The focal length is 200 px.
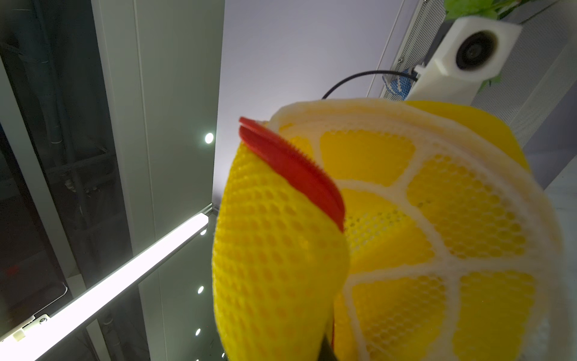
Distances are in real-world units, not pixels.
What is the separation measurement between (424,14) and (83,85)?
2.109 m

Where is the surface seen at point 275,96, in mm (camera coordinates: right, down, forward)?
(-32, -248, 675)

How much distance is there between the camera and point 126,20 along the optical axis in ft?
4.420

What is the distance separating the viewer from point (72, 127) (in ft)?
5.015

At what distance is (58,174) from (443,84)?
7.698 feet

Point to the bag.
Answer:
(280,250)

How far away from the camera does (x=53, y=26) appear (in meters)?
1.260

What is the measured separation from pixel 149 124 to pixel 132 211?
32.31 inches

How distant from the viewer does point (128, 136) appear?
1.666 meters

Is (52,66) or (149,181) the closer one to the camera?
(52,66)

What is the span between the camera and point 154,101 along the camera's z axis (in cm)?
174.4

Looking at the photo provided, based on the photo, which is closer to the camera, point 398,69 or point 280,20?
point 398,69

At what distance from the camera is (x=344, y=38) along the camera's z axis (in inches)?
21.20

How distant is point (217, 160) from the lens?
881mm

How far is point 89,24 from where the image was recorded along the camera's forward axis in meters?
1.373

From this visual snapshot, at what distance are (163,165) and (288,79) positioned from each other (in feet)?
6.328

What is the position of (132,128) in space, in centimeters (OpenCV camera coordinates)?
(-126.3, -36.7, 166.7)
